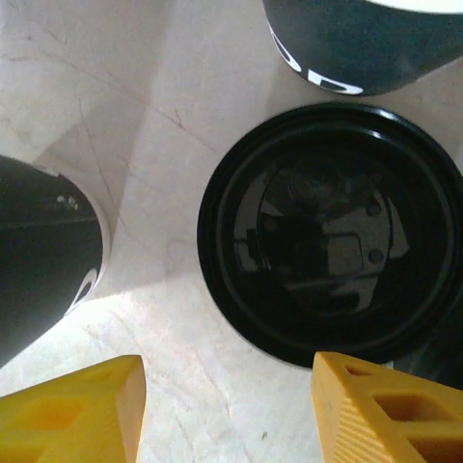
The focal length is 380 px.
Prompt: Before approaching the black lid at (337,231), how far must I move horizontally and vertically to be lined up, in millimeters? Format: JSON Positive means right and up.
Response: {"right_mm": 43, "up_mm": 9}

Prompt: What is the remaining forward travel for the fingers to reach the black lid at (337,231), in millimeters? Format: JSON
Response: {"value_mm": 63}

